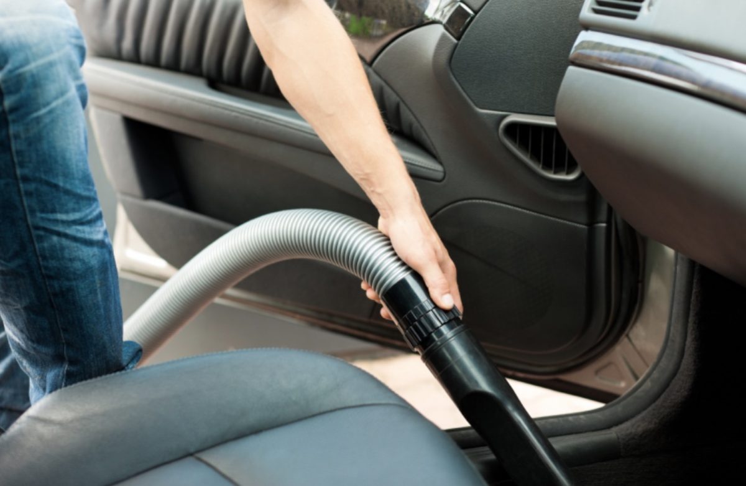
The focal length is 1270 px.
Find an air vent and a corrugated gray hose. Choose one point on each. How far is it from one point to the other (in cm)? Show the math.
Air vent: at (539, 145), depth ≈ 194.4 cm
Corrugated gray hose: at (260, 254), depth ≈ 194.1 cm
Offset across the image ≈ 45.9 cm
Depth offset = 194.4 − 194.1 = 0.3 cm
Straight-line distance = √(offset across the image² + depth offset²) = √(45.9² + 0.3²) = 45.9 cm
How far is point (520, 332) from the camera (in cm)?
212.4
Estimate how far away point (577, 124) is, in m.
1.680
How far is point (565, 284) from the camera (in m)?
2.029
